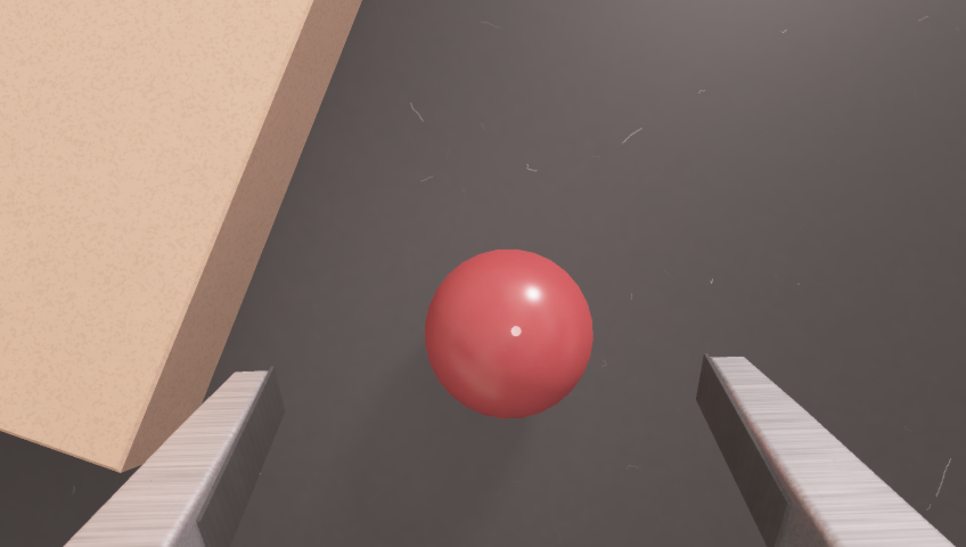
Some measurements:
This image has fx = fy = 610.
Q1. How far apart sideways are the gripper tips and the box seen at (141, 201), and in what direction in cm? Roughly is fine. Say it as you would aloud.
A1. left by eight centimetres

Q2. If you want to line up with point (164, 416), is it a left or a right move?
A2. left

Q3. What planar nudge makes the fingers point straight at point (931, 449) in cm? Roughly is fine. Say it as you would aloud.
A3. right by thirteen centimetres; down by five centimetres

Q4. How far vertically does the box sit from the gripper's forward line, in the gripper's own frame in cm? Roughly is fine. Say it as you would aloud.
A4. up by three centimetres

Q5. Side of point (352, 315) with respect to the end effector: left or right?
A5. left

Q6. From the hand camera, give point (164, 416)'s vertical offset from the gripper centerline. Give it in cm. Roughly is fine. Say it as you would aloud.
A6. down by two centimetres

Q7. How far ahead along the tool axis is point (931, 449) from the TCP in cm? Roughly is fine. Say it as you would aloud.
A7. three centimetres

